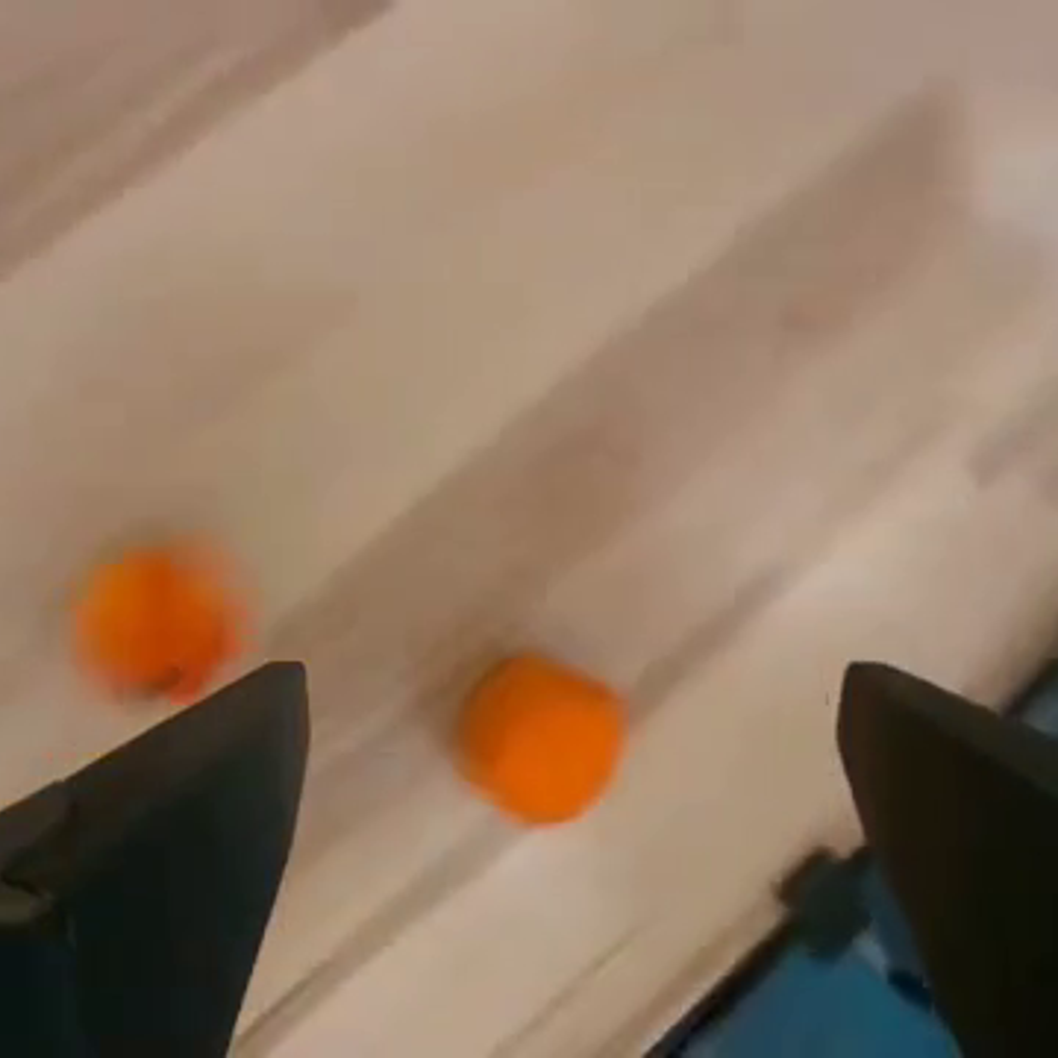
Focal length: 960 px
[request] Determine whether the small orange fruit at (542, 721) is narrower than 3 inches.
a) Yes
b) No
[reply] a
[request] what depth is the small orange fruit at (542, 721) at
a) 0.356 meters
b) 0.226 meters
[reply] b
